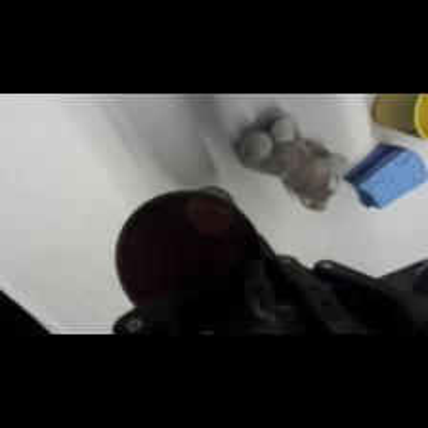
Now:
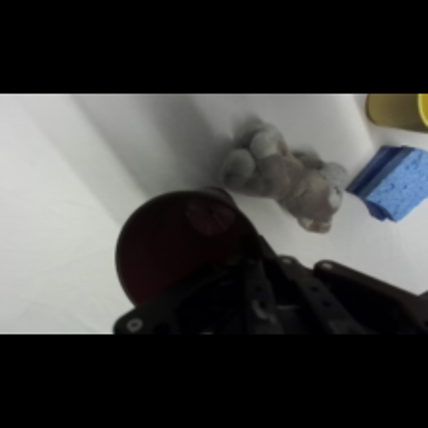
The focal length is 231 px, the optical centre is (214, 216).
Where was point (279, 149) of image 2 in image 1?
[294, 136]
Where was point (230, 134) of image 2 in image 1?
[251, 117]
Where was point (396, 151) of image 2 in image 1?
[390, 150]
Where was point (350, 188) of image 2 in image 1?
[347, 176]
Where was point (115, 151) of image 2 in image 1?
[148, 120]
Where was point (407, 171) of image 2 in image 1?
[397, 167]
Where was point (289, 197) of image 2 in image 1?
[296, 178]
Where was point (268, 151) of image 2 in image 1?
[285, 137]
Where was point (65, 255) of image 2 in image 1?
[93, 208]
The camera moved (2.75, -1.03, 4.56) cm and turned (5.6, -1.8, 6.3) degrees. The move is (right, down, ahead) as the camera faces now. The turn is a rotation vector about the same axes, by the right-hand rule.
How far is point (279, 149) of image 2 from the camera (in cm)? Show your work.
In image 1: (294, 136)
Lens distortion: small
With the camera's turn undone = (294, 136) rotated by (-5.6, 1.8, -6.3) degrees = (292, 151)
Shift in x = 292 − 279 = 13 px
Pixels from centre = 292 − 214 = 78 px
Depth = (focal length × move right − pixels from centre × move ahead) / shift = (231 × 2.75 − 78 × 4.56) / 13 = (635.25 − 355.68) / 13 = 279.57 / 13 = 21.5 cm
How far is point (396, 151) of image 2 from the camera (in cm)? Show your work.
In image 1: (390, 150)
Lens distortion: small
With the camera's turn undone = (390, 150) rotated by (-5.6, 1.8, -6.3) degrees = (390, 153)
Shift in x = 390 − 396 = -6 px, too small to triangulate
Depth by eye ≈ 25.4 cm
